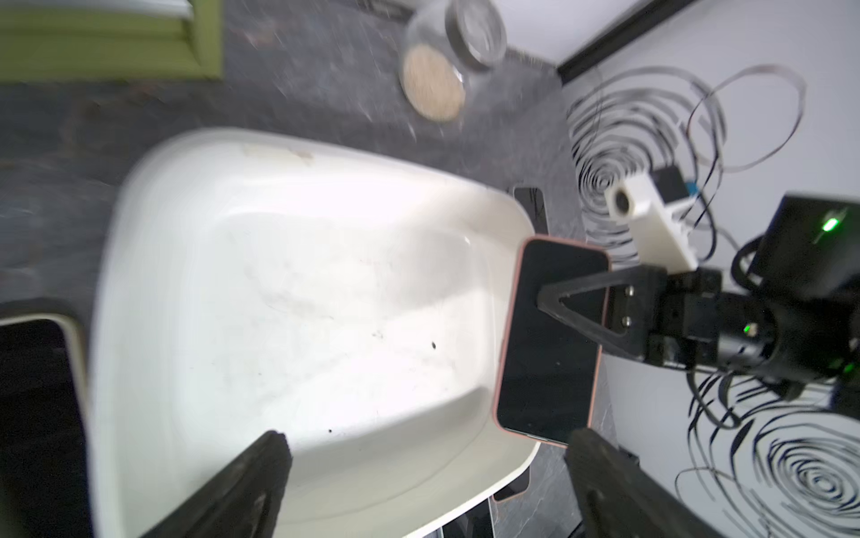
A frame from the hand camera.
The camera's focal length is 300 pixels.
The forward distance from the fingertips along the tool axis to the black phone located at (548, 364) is 12.2 centimeters.
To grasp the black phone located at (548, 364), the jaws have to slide right.
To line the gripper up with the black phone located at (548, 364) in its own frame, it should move 9.8 centimeters right and 8.3 centimeters down.
